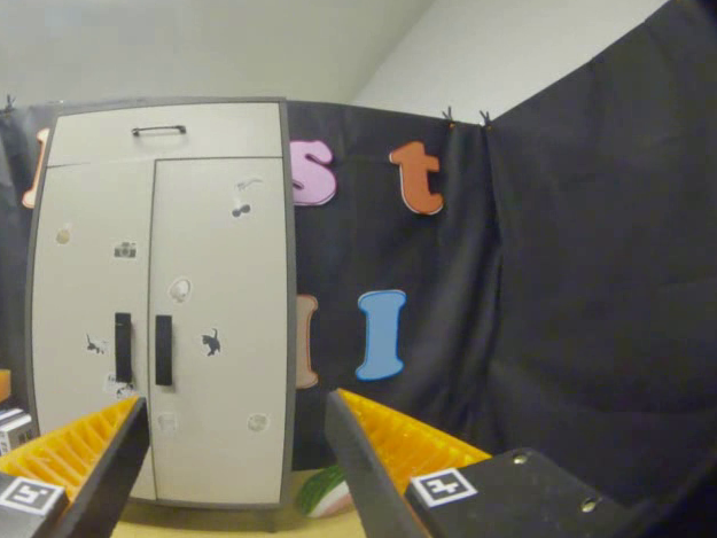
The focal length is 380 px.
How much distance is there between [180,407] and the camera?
57.3 centimetres

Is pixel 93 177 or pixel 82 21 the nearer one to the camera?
pixel 93 177

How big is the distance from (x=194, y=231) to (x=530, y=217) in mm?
1004

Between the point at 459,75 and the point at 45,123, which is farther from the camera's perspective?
the point at 459,75

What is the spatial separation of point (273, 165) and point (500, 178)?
883 mm

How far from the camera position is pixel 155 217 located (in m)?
0.614

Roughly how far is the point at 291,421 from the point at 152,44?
249.4cm

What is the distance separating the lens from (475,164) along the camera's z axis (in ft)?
4.125

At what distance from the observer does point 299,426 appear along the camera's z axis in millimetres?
1000

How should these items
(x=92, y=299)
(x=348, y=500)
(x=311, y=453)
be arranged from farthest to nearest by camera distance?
1. (x=311, y=453)
2. (x=348, y=500)
3. (x=92, y=299)

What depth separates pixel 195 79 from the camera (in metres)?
2.183

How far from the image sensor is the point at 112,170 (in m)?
0.602

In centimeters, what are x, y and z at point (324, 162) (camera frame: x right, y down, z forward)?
(-9.4, -37.3, 109.8)

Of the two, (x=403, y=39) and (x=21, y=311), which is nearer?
(x=21, y=311)

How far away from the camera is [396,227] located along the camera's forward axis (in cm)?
112.4

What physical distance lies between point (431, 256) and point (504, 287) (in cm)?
28.5

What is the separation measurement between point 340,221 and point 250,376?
61.2 cm

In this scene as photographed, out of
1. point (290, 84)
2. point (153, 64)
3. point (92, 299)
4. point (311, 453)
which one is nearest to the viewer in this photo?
point (92, 299)

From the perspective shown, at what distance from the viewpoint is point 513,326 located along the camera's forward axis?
1.116 meters

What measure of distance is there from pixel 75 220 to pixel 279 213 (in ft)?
1.389

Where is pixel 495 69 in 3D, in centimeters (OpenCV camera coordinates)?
(70.0, -94.2, 134.9)

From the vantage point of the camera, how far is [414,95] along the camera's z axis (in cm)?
195.3

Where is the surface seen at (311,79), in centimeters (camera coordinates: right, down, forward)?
(-25.8, -166.4, 252.0)
